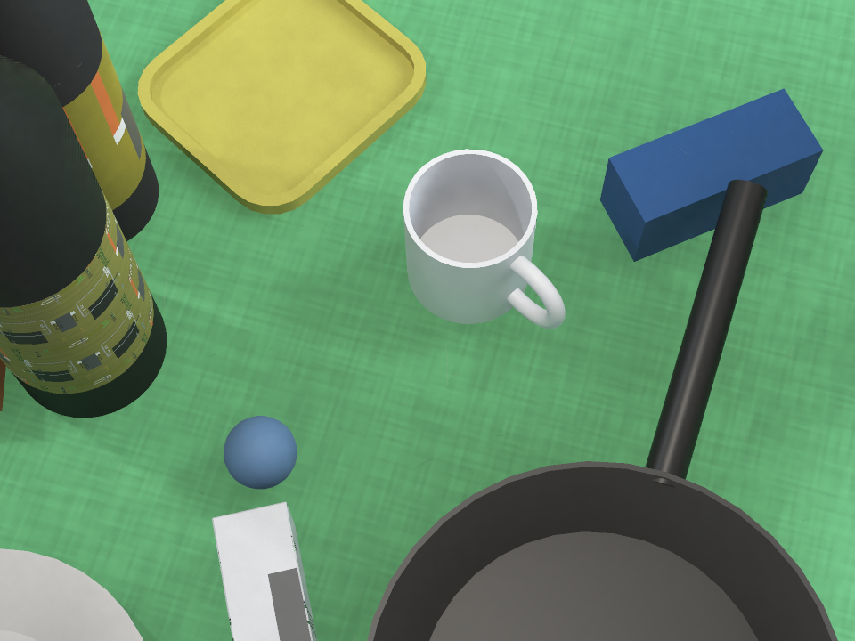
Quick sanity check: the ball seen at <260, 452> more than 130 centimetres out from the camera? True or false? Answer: False
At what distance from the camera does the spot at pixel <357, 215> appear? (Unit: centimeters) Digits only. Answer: 83.7
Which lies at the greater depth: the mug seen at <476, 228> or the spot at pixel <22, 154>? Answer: mug seen at <476, 228>
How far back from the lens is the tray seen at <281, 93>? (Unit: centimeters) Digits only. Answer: 86.8
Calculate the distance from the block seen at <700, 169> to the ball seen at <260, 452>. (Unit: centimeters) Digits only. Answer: 29.3
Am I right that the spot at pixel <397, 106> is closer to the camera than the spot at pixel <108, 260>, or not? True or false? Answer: False
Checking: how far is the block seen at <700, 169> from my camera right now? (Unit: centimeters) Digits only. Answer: 78.9
